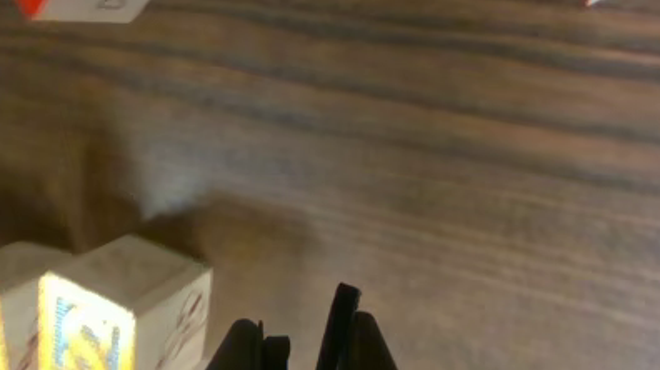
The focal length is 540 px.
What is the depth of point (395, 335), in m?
0.127
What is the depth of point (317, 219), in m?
0.131
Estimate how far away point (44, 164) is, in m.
0.175
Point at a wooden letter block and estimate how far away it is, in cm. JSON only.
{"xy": [122, 300], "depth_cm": 12.6}
